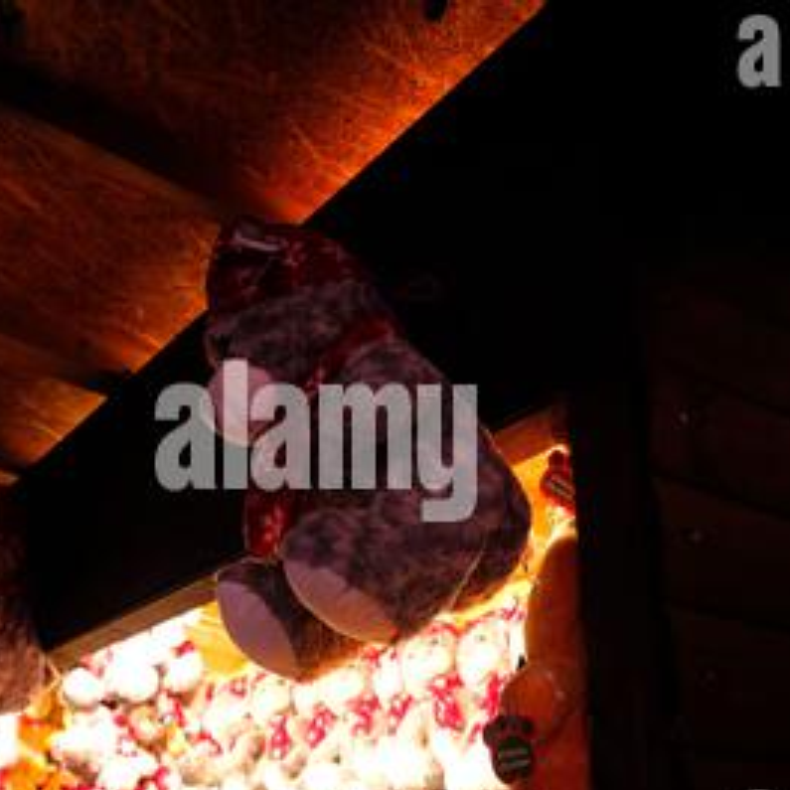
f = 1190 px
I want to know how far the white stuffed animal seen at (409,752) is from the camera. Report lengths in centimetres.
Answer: 321.1 centimetres
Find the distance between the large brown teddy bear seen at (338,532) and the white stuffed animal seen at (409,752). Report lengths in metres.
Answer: 1.815 metres
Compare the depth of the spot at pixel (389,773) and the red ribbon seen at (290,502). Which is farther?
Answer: The spot at pixel (389,773)
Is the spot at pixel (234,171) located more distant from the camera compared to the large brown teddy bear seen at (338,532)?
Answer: Yes
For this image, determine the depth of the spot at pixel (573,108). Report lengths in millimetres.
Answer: 1849 millimetres
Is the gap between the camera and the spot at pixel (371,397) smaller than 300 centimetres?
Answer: Yes
